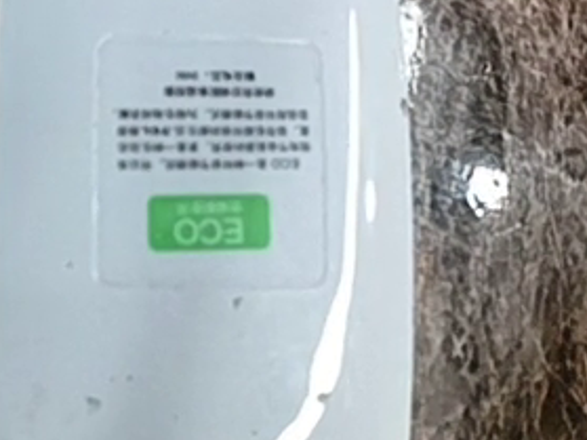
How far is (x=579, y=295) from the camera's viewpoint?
122 mm

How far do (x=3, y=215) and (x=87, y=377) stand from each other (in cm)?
2.2

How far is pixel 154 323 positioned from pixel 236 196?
0.059ft

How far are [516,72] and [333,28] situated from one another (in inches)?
1.72

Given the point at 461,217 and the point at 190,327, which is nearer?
the point at 190,327

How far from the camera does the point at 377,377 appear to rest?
9.2 centimetres

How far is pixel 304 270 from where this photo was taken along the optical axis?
0.09 metres

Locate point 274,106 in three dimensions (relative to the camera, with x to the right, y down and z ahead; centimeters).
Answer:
(-0.2, -1.4, 8.9)

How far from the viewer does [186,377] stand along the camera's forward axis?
8.4 centimetres

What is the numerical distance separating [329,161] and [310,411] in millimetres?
31

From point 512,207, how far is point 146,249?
0.213 feet

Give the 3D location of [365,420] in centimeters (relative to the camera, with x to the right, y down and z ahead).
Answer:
(1.0, 2.6, 9.1)

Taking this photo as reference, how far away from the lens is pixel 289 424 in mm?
88

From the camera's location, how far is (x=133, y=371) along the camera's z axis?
3.26 inches

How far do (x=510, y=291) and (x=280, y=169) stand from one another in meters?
0.05

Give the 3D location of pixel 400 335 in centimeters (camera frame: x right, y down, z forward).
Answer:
(1.4, 1.5, 9.3)

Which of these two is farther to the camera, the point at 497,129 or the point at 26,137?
the point at 497,129

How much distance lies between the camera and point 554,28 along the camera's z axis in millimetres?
124

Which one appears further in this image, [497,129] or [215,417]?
[497,129]

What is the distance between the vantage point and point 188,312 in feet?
0.28

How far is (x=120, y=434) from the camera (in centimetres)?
8.2
